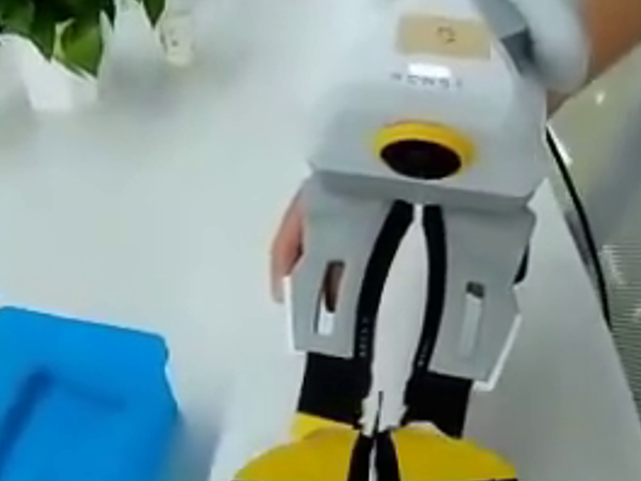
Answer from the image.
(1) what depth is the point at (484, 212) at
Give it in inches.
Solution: Approximately 6.8in.
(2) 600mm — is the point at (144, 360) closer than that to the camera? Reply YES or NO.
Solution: YES
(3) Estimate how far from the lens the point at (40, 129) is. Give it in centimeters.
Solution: I'd estimate 60.0cm.
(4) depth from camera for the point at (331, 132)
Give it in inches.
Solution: 5.7in from the camera.
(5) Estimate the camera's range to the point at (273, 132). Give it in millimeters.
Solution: Depth: 553mm.
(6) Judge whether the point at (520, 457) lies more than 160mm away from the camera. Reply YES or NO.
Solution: YES
